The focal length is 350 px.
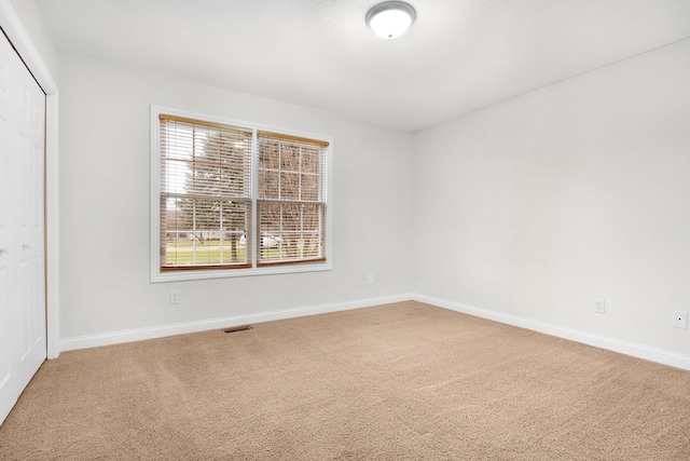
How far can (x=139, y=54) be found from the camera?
119 inches

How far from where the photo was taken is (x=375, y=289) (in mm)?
4949

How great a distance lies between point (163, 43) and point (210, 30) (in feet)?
1.61

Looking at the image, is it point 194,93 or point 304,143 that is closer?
point 194,93

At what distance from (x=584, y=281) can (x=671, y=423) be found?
1.59 m

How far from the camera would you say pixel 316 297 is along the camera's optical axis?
14.5ft

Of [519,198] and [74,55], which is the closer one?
[74,55]

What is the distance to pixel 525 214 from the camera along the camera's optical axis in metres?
3.86

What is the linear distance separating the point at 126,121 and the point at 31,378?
2.20 meters

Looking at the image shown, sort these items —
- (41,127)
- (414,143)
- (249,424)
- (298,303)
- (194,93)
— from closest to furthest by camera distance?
(249,424)
(41,127)
(194,93)
(298,303)
(414,143)

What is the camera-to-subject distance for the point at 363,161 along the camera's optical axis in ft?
15.8

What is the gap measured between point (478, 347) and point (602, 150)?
213 centimetres

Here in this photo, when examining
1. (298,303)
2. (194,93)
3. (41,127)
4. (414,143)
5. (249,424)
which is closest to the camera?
(249,424)

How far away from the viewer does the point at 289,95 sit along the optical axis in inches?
155

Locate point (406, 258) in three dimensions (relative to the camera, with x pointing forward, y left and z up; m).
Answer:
(5.26, -0.93, -0.42)

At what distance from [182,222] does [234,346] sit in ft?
4.40

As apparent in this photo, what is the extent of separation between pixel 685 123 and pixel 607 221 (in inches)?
36.1

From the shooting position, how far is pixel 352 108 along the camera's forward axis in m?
4.33

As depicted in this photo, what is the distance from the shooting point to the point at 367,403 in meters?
2.17

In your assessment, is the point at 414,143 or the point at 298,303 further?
the point at 414,143

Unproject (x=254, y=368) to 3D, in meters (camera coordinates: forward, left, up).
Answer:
(2.70, 0.69, -1.06)

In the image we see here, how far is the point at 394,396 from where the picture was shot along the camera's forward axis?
7.38ft

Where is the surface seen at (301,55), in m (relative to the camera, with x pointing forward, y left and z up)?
(3.04, 0.38, 1.51)
